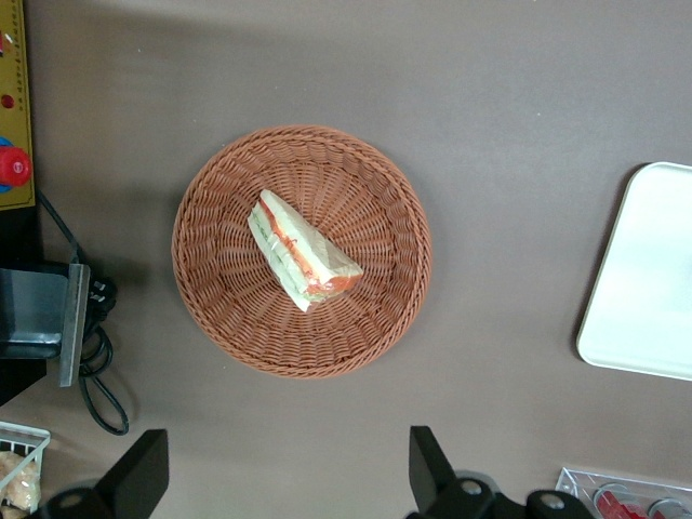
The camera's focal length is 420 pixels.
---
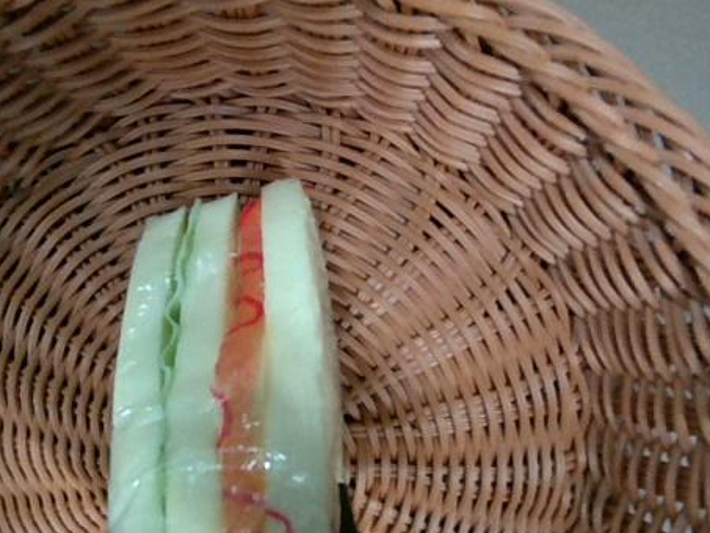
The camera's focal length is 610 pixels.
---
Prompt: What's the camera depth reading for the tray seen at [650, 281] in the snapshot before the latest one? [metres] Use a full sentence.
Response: The camera sees the tray seen at [650, 281] in the snapshot before the latest one at a depth of 0.532 m.

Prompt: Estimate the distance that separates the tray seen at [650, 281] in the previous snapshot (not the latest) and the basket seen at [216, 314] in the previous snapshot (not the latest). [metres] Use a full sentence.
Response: The distance of the tray seen at [650, 281] in the previous snapshot (not the latest) from the basket seen at [216, 314] in the previous snapshot (not the latest) is about 0.547 m.

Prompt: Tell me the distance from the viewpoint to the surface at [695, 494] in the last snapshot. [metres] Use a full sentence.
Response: Measured from the camera, the surface at [695, 494] in the last snapshot is 0.160 m away.

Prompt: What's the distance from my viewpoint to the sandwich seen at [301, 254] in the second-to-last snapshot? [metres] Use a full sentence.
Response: The estimated depth of the sandwich seen at [301, 254] in the second-to-last snapshot from the camera is 0.421 m.

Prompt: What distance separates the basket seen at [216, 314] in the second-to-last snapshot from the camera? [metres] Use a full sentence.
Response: The basket seen at [216, 314] in the second-to-last snapshot is at a depth of 0.508 m.

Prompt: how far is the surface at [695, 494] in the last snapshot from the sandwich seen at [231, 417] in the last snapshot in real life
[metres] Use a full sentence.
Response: The sandwich seen at [231, 417] in the last snapshot and the surface at [695, 494] in the last snapshot are 0.122 m apart.

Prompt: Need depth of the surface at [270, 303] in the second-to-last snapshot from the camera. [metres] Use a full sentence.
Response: The surface at [270, 303] in the second-to-last snapshot is at a depth of 0.532 m.

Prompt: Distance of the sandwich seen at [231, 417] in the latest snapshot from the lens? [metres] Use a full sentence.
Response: The depth of the sandwich seen at [231, 417] in the latest snapshot is 0.130 m.

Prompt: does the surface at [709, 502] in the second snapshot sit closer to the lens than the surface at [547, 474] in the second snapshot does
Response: yes

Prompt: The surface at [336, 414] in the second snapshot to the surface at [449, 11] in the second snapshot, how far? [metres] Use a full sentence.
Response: The estimated distance from the surface at [449, 11] in the second snapshot to the surface at [336, 414] in the second snapshot is 0.092 m.

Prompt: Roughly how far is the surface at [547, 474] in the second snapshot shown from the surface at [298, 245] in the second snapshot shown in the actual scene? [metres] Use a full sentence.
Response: The segment joining the surface at [547, 474] in the second snapshot shown and the surface at [298, 245] in the second snapshot shown has a length of 0.108 m.

